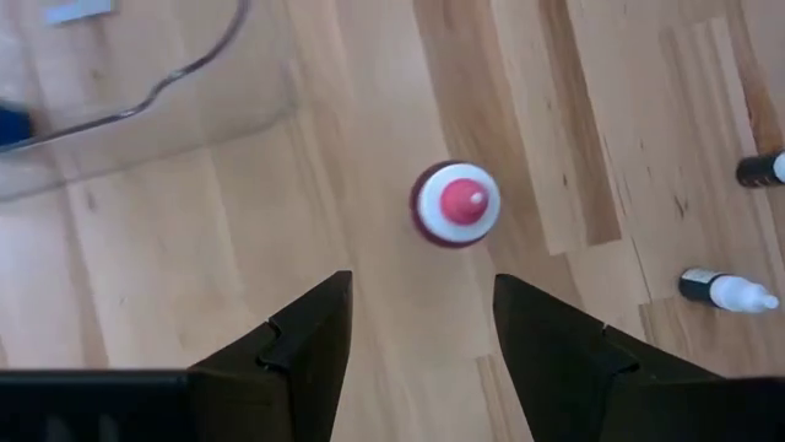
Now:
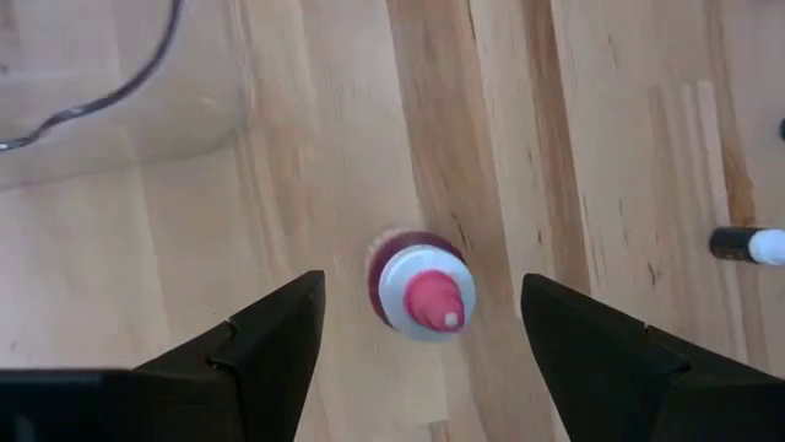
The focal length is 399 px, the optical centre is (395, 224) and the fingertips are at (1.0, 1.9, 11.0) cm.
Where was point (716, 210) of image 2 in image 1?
[741, 140]
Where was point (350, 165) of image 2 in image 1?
[385, 128]
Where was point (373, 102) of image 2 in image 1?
[401, 71]
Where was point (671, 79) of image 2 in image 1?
[683, 19]
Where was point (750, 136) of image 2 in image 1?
[771, 65]
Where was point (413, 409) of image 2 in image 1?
[461, 342]
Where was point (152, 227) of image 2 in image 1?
[223, 198]
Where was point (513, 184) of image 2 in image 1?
[535, 132]
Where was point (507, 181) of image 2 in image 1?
[529, 130]
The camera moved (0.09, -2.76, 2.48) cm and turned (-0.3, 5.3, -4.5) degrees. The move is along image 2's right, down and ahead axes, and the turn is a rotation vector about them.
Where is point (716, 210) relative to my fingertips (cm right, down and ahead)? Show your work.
Match in image 1: (741, 140)
Lens distortion: small
With the camera's turn undone = (741, 140) rotated by (0.3, -5.3, 4.5) degrees = (686, 168)
Shift in y = 168 - 210 = -42 px
Pixels from centre = 168 - 224 = -56 px
Depth = (focal length * move down - pixels from centre * move ahead) / shift = (399 * (-2.76) - (-56) * 2.48) / (-42) = (-1101.24 - (-138.88)) / (-42) = -962.36 / (-42) = 22.9 cm
Right of the camera ~ 18.7 cm
Down from the camera ~ -0.8 cm
Offset = (right, down, depth) - fingertips = (18.7, -0.8, 22.9) - (1.0, 1.9, 11.0) = (17.7, -2.7, 11.9) cm
Between the fingers? no
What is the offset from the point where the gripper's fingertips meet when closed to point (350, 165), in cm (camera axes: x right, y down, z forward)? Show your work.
Match in image 1: (385, 128)
Lens distortion: small
With the camera's turn undone = (385, 128) rotated by (0.3, -5.3, 4.5) degrees = (356, 123)
Shift in y = 123 - 165 = -42 px
Pixels from centre = 123 - 224 = -101 px
Depth = (focal length * move down - pixels from centre * move ahead) / shift = (399 * (-2.76) - (-101) * 2.48) / (-42) = (-1101.24 - (-250.48)) / (-42) = -850.76 / (-42) = 20.3 cm
Right of the camera = (x - centre x) * depth / focal length = (350 - 395) * 20.3 / 399 = -2.3 cm
Down from the camera = (y - centre y) * depth / focal length = (165 - 224) * 20.3 / 399 = -3.0 cm
Offset = (right, down, depth) - fingertips = (-2.3, -3.0, 20.3) - (1.0, 1.9, 11.0) = (-3.3, -4.9, 9.3) cm
Between the fingers? no
